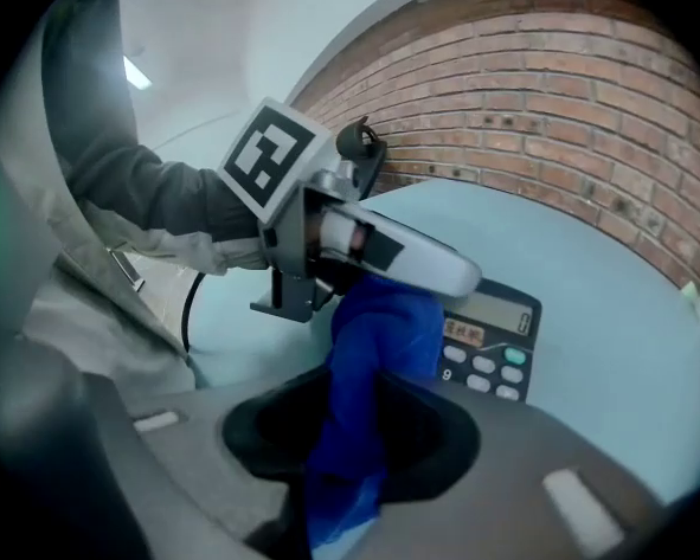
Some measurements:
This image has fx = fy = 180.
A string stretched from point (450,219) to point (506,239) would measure 12.1 cm.
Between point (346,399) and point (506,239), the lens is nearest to point (346,399).
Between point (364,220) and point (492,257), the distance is 24.9 cm.
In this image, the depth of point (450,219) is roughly 33.9 cm.
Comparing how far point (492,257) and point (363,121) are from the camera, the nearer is point (492,257).
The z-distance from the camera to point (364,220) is 10.5 cm.
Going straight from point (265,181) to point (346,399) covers 13.4 cm.
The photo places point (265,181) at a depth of 9.6 cm.
